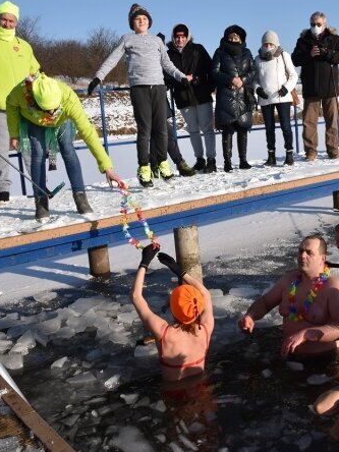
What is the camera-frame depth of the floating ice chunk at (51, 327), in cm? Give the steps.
Edges: (38, 329), (61, 322)
Actual size across the view ≈ 17.7 cm
Apparent size = sqrt((61 - 38)^2 + (329 - 322)^2) = 24 px
Focal length ≈ 630 px
Distance from the camera = focal length * actual size / apparent size = 630 * 17.7 / 24 = 464.6 cm
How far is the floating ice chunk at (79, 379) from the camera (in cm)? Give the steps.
Edges: (67, 382), (95, 376)
Actual size across the view ≈ 17.2 cm
Apparent size = sqrt((95 - 67)^2 + (382 - 376)^2) = 29 px
Distance from the camera = focal length * actual size / apparent size = 630 * 17.2 / 29 = 373.7 cm
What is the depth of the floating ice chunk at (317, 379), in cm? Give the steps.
Edges: (306, 380), (331, 379)
Actual size across the view ≈ 14.1 cm
Apparent size = sqrt((331 - 306)^2 + (380 - 379)^2) = 25 px
Distance from the camera = focal length * actual size / apparent size = 630 * 14.1 / 25 = 355.3 cm
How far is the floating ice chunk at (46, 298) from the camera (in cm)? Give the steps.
Edges: (32, 298), (57, 295)
Actual size across the view ≈ 21.8 cm
Apparent size = sqrt((57 - 32)^2 + (298 - 295)^2) = 25 px
Distance from the camera = focal length * actual size / apparent size = 630 * 21.8 / 25 = 549.4 cm
